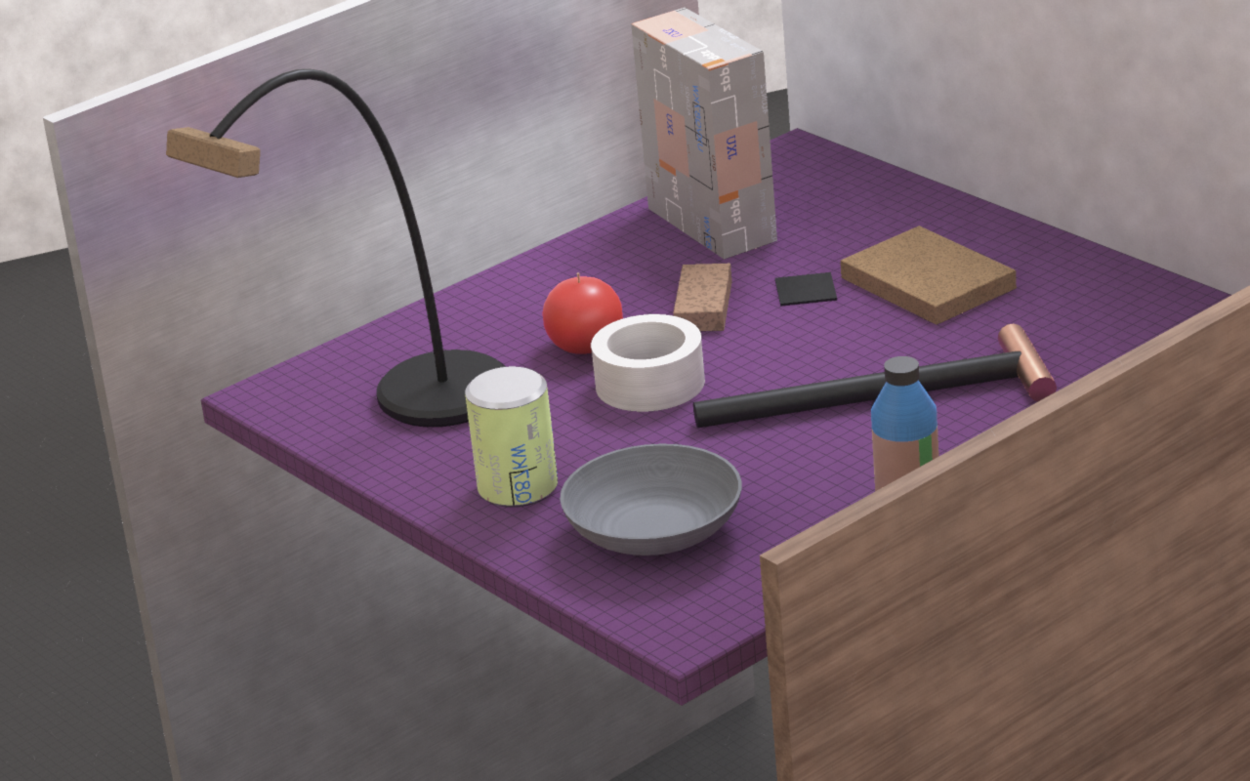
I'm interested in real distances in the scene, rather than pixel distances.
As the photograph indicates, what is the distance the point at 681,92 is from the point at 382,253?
0.411 metres

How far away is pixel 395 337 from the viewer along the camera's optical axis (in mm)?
3139

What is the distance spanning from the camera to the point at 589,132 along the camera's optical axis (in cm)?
353.3

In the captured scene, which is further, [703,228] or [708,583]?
[703,228]

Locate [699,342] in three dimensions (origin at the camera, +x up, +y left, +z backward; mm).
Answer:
(46, -71, -2972)

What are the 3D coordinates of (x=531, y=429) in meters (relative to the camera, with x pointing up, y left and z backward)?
(-0.035, 0.084, -2.792)

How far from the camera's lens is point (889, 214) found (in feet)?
10.771

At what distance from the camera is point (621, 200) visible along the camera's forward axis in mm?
3602

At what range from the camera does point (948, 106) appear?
3.280 meters

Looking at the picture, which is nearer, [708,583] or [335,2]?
[708,583]

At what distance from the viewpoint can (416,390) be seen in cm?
300.1

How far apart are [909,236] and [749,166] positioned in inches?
7.07

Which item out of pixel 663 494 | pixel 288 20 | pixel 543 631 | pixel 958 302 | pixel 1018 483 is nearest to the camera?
pixel 1018 483

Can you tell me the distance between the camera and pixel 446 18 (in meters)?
3.342

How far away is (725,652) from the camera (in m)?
2.598

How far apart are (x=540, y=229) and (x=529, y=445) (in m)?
0.771

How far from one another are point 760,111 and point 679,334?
0.978ft
